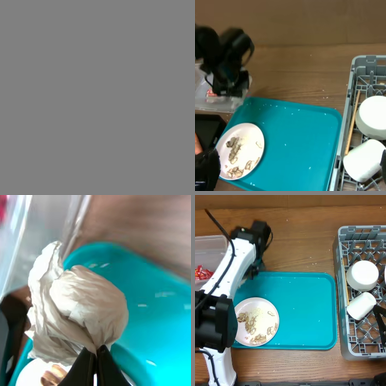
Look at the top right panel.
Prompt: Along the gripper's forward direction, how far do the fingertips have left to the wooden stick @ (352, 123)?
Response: 32.8 centimeters

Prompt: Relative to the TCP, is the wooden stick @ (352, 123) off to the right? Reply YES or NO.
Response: YES

